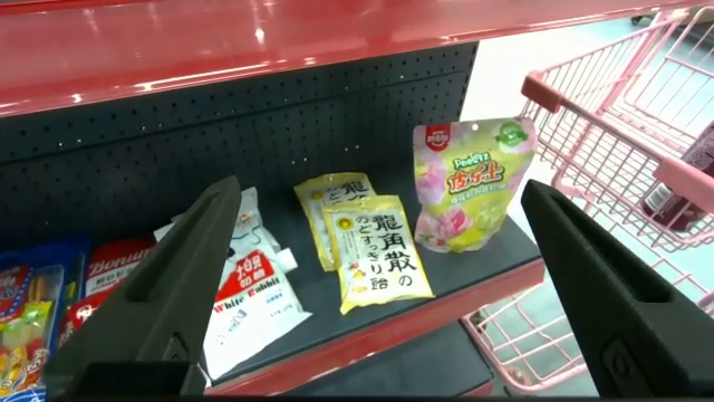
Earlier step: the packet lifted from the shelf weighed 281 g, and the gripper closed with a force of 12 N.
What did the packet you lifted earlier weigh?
The packet weighed 281 g.
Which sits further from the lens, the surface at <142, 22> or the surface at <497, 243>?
I'd go with the surface at <497, 243>.
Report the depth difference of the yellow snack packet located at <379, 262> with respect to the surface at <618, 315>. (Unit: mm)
Estimated 437 millimeters.
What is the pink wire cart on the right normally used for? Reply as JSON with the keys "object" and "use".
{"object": "pink wire cart", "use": "carrying goods while shopping"}
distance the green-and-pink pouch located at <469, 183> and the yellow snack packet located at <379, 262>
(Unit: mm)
That's roughly 165 millimeters.
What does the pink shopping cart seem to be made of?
Coated metal wire
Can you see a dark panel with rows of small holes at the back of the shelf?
Yes, there is a dark perforated panel behind the items.
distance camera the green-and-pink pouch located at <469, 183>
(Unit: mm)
Estimated at 502 millimeters.
